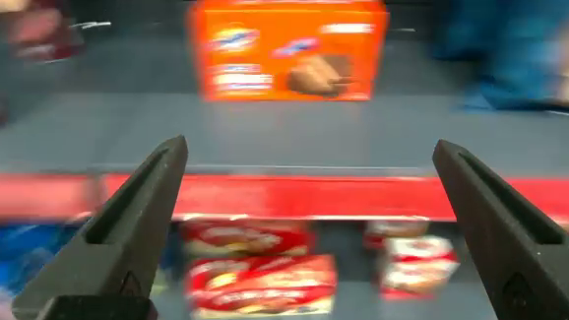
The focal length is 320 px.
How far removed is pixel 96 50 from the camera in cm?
45.6

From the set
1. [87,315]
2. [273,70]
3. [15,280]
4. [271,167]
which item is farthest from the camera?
[15,280]

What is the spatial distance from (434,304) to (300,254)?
269 millimetres

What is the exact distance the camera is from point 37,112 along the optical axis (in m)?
0.35

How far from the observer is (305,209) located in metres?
0.29

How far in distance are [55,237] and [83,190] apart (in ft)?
1.20

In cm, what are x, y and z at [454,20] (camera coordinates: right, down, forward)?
(22.0, -18.1, 41.0)

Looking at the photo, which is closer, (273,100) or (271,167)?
(271,167)

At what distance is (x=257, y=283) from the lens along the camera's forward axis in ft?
1.71

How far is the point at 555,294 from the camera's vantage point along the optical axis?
0.214 feet

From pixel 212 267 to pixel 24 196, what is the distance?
0.30 metres

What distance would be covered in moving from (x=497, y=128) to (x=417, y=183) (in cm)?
12.5

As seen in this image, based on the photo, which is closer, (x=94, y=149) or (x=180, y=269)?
(x=94, y=149)

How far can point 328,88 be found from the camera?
366 millimetres

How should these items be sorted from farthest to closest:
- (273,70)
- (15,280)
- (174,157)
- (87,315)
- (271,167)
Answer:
(15,280), (273,70), (271,167), (174,157), (87,315)

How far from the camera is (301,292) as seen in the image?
1.760ft

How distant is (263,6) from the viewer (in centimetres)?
32.6

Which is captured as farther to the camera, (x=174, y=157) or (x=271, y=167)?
(x=271, y=167)

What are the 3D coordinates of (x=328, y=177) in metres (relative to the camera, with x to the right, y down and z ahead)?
(0.038, 0.015, 0.280)

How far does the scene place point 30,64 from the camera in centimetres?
42.1

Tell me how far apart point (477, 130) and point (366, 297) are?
0.41 metres

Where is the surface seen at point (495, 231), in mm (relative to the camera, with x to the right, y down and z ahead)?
(57, 19, 85)

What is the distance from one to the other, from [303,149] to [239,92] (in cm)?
11.5
